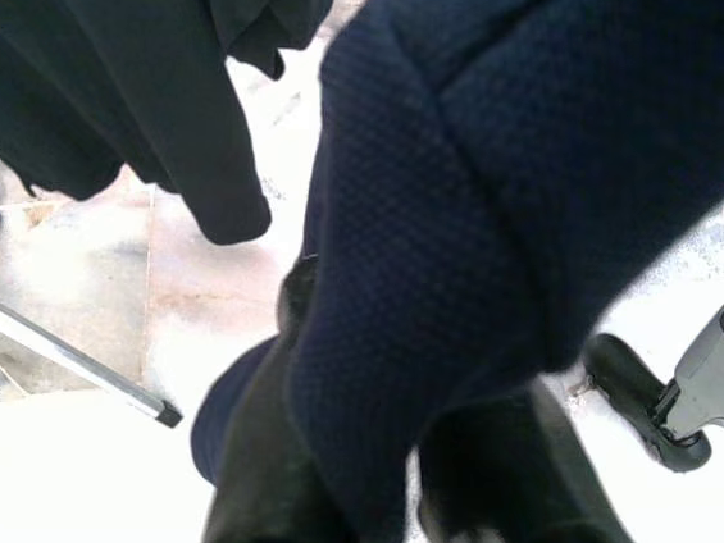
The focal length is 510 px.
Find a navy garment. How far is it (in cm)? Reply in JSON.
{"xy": [537, 114], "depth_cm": 5.0}
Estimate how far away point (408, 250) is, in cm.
5.6
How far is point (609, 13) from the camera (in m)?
0.049
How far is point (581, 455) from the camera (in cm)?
6.8
